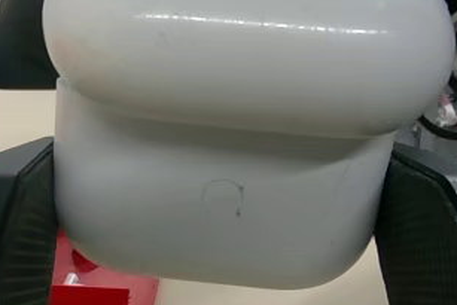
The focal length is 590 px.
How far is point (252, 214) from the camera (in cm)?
8.5
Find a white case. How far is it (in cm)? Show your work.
Location: (235, 133)
Edge pixels: (56, 100), (394, 138)
Apparent size = sqrt((394 - 56)^2 + (138 - 100)^2) = 340 px
Real size ≈ 5.0 cm
Depth = focal length * real size / apparent size = 590 * 5.0 / 340 = 8.7 cm
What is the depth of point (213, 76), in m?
0.07
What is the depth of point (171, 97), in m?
0.08
